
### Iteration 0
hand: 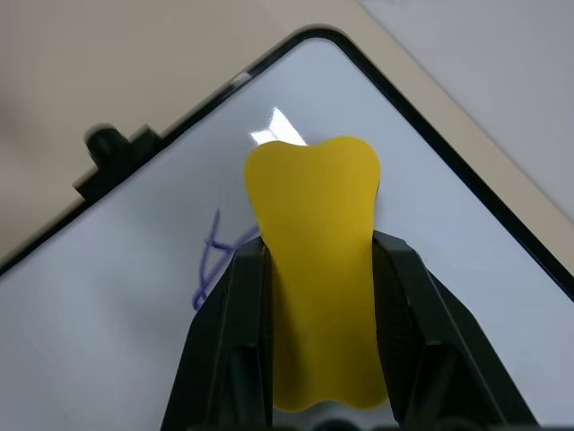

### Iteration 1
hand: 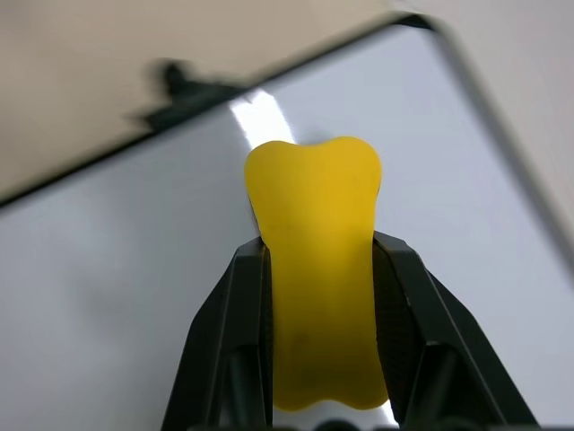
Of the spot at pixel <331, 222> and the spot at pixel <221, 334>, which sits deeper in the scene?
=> the spot at pixel <331, 222>
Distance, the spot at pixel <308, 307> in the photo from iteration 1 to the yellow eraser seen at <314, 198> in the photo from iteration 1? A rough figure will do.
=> 3 cm
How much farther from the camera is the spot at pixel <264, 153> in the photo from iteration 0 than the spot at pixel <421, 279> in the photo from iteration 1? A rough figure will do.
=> 2 cm
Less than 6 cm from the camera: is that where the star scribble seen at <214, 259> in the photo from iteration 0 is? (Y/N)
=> N
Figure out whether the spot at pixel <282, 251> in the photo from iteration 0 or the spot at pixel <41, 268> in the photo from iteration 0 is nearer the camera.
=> the spot at pixel <282, 251> in the photo from iteration 0
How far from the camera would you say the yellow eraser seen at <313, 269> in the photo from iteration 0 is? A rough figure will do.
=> 9 cm
